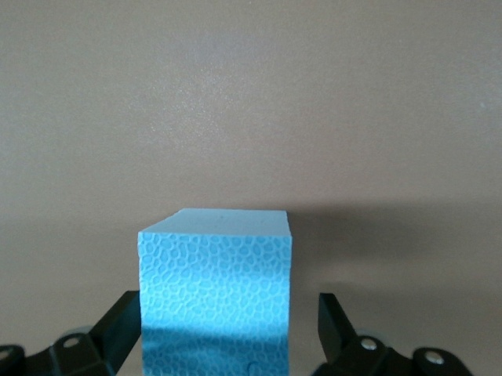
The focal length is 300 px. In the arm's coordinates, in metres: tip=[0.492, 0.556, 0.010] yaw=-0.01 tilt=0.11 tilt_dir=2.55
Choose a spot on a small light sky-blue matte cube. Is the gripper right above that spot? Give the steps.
Small light sky-blue matte cube: at (216, 294)
Where the gripper would land: (233, 299)
Offset right in the picture: about 0.002 m
Offset up in the picture: about 0.024 m
Picture right, in the arm's axes = (cos(yaw), sin(yaw)) = (cos(-0.01), sin(-0.01)) = (1.000, -0.010)
Picture up, in the arm's axes = (-sin(yaw), cos(yaw)) = (0.010, 1.000)
Move = offset right * picture right + offset up * picture up = 0.002 * (1.000, -0.010) + 0.024 * (0.010, 1.000) = (0.002, 0.024) m
Target = tip + move = (0.492, 0.556) + (0.002, 0.024) = (0.494, 0.580) m
Distance to move = sqrt(0.002^2 + 0.024^2) = 0.024 m
Lined up (within 0.02 m)? 0.024 >= 0.02, so no
